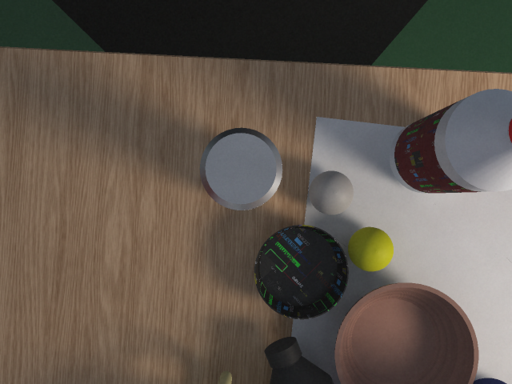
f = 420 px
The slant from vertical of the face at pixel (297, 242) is 90 deg.
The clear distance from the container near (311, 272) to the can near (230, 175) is 2.9 cm.
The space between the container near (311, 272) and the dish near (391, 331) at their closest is 1.2 cm.
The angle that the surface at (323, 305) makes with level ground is 82 deg.
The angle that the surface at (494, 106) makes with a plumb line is 33 deg.
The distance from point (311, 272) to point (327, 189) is 8.4 cm.
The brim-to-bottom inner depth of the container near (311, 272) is 2.7 cm.
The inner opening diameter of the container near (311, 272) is 8.0 cm.
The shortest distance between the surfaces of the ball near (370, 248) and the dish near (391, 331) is 1.4 cm.
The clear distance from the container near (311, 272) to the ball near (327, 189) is 1.5 cm.
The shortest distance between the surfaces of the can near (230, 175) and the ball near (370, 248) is 8.3 cm.
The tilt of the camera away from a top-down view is 1 deg.
